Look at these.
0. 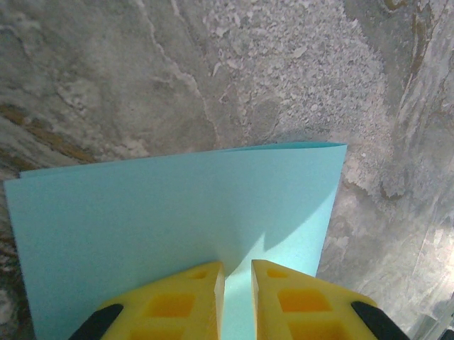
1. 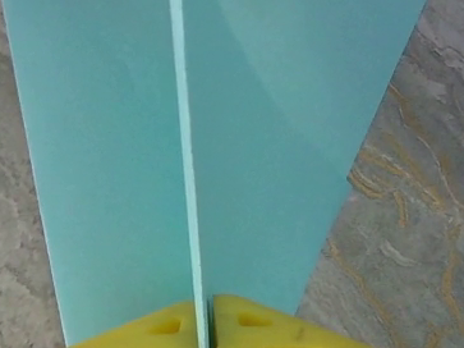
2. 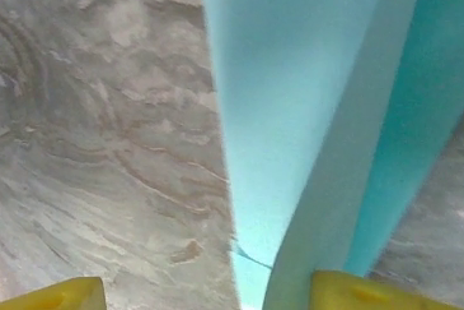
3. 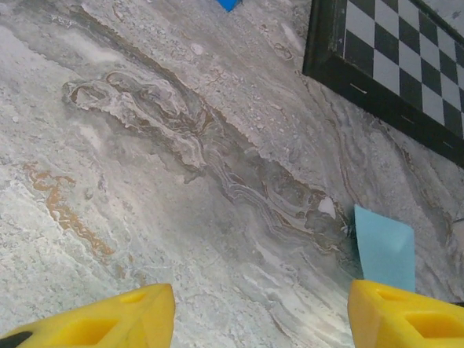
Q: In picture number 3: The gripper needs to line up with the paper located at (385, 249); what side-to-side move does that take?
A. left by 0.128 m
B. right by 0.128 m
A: B
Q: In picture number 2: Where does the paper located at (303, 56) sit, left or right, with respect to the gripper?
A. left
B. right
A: B
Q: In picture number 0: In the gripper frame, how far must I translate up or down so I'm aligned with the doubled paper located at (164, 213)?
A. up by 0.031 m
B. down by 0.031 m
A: A
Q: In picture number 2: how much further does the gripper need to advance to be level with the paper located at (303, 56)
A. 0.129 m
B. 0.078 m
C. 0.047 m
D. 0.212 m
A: C
